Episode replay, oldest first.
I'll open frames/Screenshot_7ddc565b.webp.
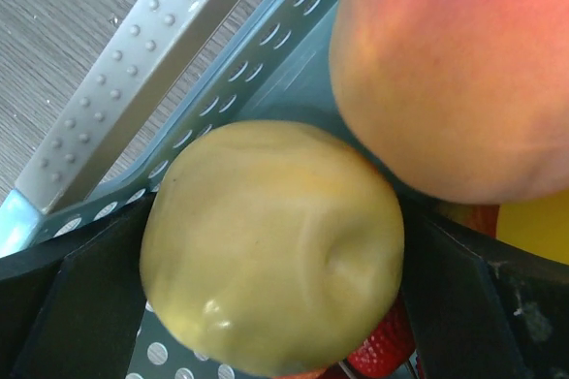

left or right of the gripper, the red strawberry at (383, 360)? right
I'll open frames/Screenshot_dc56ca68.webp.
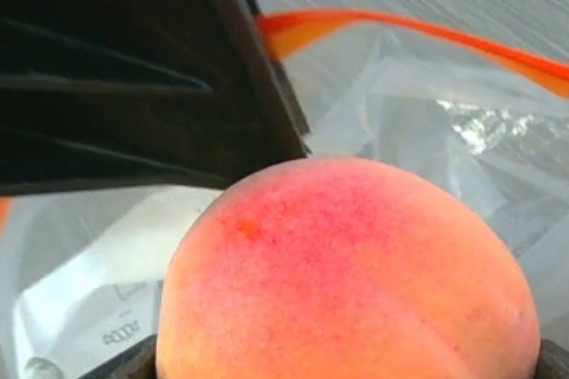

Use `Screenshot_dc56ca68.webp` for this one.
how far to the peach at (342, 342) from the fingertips That's about 0.046 metres.
